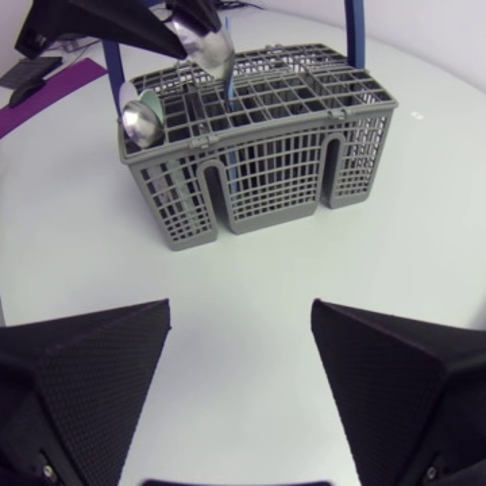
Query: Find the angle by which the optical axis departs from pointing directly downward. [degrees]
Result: 34
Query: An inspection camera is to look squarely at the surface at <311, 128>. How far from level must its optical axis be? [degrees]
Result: 12
